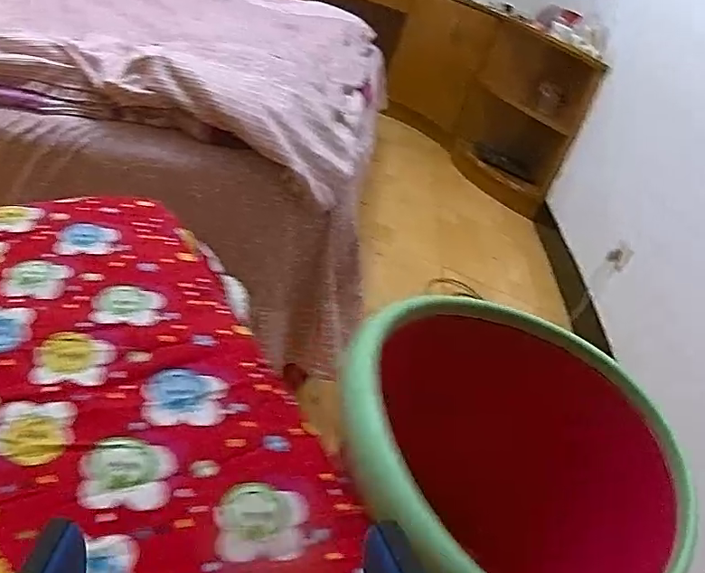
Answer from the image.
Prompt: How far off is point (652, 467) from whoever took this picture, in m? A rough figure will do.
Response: It's 0.33m away.

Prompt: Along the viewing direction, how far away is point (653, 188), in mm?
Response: Close to 1546mm.

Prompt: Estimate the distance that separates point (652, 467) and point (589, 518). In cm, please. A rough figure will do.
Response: My estimate is 7cm.

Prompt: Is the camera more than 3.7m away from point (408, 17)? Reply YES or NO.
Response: NO

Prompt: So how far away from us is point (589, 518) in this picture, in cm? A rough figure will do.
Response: Maybe 37cm.

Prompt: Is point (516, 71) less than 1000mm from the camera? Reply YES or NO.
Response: NO

